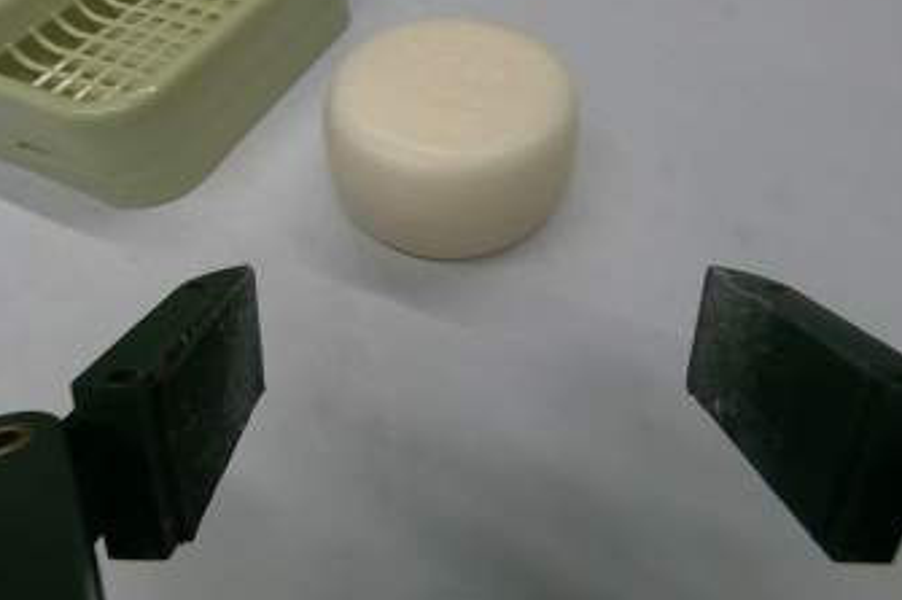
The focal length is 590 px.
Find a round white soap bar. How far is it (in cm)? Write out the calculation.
Location: (453, 103)
Edge pixels: (327, 138), (574, 138)
Span in the image = 574 - 327 = 247 px
True span ≈ 6.0 cm
Distance from the camera = focal length × true span / span in the image = 590 × 6.0 / 247 = 14.3 cm
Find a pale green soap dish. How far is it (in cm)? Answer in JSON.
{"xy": [111, 68], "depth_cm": 18.6}
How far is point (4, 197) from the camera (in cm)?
17.8
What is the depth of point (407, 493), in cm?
12.6
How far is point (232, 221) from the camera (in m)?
0.170
